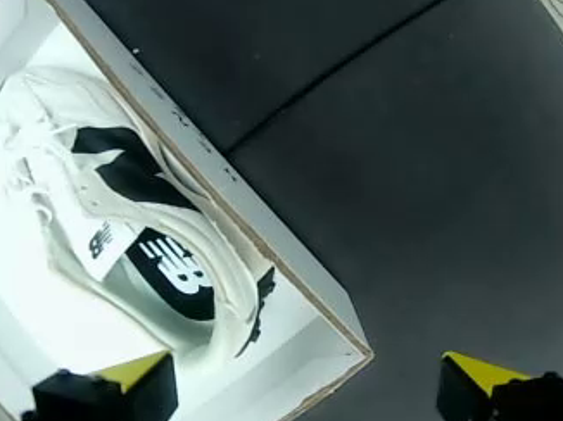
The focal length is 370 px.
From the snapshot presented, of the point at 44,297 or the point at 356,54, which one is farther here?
the point at 44,297

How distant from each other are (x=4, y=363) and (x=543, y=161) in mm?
554

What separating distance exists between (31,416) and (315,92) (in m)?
0.28

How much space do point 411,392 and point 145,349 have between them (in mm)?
266

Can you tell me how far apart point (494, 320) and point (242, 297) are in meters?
0.25

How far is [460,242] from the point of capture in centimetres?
29.4

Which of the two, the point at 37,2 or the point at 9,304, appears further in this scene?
the point at 9,304

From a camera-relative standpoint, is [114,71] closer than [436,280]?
Yes

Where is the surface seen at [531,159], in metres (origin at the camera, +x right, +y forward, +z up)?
(0.232, 0.281, 0.052)

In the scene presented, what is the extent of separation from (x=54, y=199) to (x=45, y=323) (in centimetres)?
19.3

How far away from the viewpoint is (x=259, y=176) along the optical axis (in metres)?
0.29

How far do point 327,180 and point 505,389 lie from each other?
23.6 centimetres

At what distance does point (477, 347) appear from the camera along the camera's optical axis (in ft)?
1.01

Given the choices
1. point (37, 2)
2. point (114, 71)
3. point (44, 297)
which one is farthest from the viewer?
point (44, 297)

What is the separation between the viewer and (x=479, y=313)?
304 mm

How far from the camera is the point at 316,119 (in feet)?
0.93

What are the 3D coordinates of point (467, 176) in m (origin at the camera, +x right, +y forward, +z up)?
(0.160, 0.286, 0.031)

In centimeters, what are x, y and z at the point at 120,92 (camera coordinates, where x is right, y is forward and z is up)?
(-9.1, 18.3, 6.7)

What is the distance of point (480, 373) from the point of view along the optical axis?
0.07 metres

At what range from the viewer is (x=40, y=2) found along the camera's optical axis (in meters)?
0.23

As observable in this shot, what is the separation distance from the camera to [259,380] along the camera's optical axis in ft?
0.91

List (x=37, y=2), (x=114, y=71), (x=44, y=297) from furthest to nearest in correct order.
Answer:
1. (x=44, y=297)
2. (x=37, y=2)
3. (x=114, y=71)

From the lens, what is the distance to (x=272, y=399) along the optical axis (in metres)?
0.24
